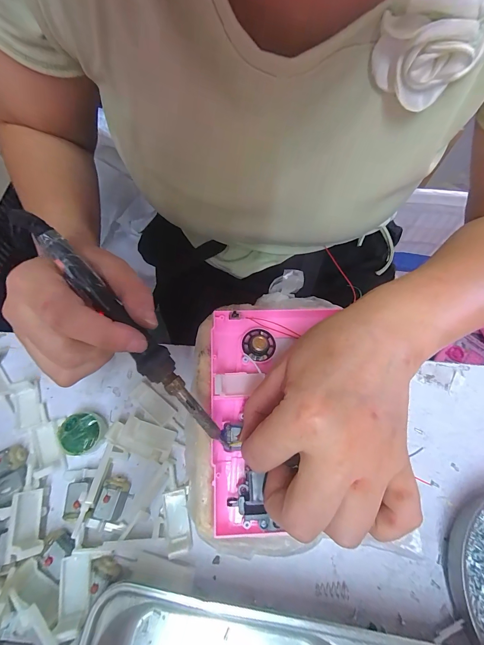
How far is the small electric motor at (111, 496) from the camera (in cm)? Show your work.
Endpoints: (121, 474), (104, 521)
True span ≈ 3.8 cm
Span in the image = √((121 − 104)² + (521 − 474)²) = 50 px
Focal length ≈ 290 px
Depth = focal length × true span ÷ span in the image = 290 × 3.8 ÷ 50 = 22.0 cm
